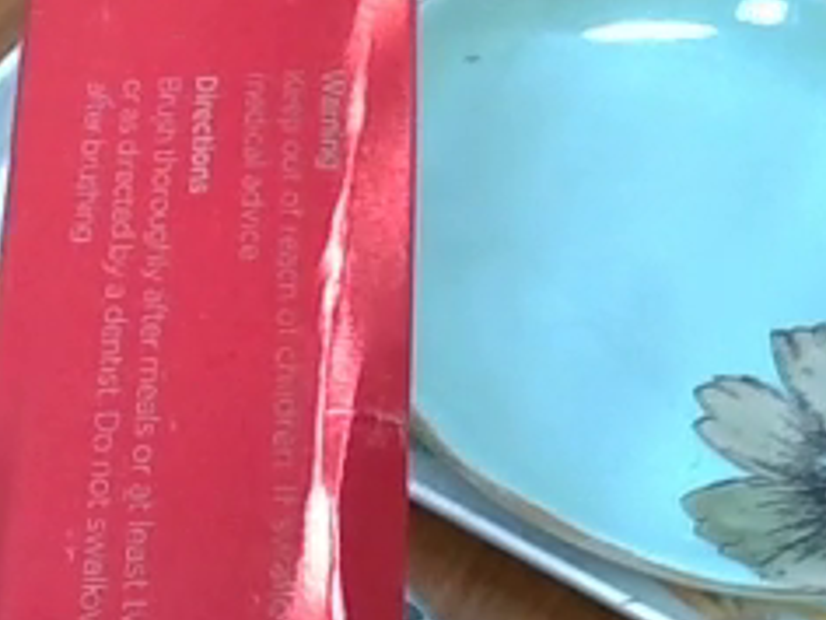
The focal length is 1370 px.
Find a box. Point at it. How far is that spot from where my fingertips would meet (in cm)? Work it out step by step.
Where the fingertips would meet: at (188, 612), depth ~ 14.8 cm
Box: at (190, 236), depth ~ 12.3 cm
Forward = object depth - fingertip depth = 12.3 - 14.8 = -2.5 cm
Right of the fingertips ~ 0.2 cm
Down from the fingertips ~ -3.8 cm
Distance = sqrt(forward**2 + right**2 + down**2) = sqrt((-2.5)**2 + 0.2**2 + (-3.8)**2) = 4.6 cm
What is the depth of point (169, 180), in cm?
12.6
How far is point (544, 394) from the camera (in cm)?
32.7
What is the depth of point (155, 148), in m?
0.127
